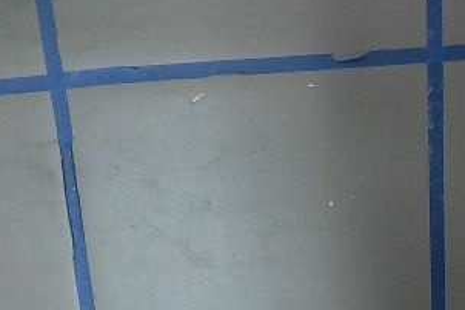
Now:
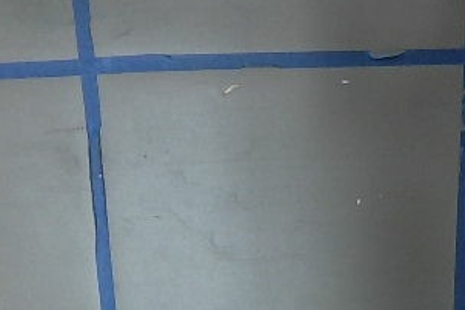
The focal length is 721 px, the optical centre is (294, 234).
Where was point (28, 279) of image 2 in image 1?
[9, 293]
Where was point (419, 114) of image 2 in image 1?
[386, 114]
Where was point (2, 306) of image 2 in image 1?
out of view
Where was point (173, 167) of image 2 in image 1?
[145, 177]
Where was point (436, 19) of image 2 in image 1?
[398, 19]
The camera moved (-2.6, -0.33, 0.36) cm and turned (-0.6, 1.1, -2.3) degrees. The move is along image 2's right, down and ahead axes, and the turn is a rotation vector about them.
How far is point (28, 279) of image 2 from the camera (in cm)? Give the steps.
Match in image 1: (9, 293)
Lens distortion: small
Without the rotation = (9, 293) rotated by (0.6, -1.1, 2.3) degrees = (-9, 274)
Parallax in x = -9 - 28 = -37 px
Pixels from centre = -9 - 294 = -303 px
Depth = (focal length * move right - pixels from centre * move ahead) / parallax = (721 * (-2.6) - (-303) * 0.36) / (-37) = (-1874.6 - (-109.08)) / (-37) = -1765.52 / (-37) = 47.7 cm
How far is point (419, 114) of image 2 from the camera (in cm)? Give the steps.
Match in image 1: (386, 114)
Lens distortion: small
Without the rotation = (386, 114) rotated by (0.6, -1.1, 2.3) degrees = (377, 110)
Parallax in x = 377 - 419 = -42 px
Pixels from centre = 377 - 294 = 83 px
Depth = (focal length * move right - pixels from centre * move ahead) / parallax = (721 * (-2.6) - 83 * 0.36) / (-42) = (-1874.6 - 29.88) / (-42) = -1904.48 / (-42) = 45.3 cm
